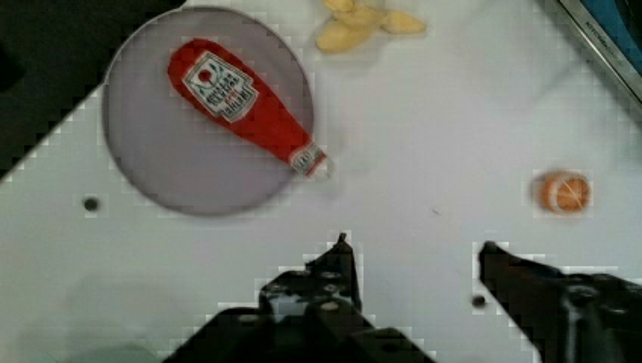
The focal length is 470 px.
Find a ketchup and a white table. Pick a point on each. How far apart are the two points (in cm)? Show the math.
Ketchup: at (243, 97), depth: about 48.4 cm
White table: at (423, 152), depth: about 55.6 cm
Difference across the image: about 20.8 cm
Depth difference = 55.6 - 48.4 = 7.2 cm
Total distance = sqrt(difference across the image^2 + depth difference^2) = sqrt(20.8^2 + 7.2^2) = 22.0 cm
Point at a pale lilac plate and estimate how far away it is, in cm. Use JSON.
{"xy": [165, 165], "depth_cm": 51.2}
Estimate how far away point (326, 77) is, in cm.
54.5
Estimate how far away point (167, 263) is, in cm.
54.9
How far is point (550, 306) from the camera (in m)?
0.129
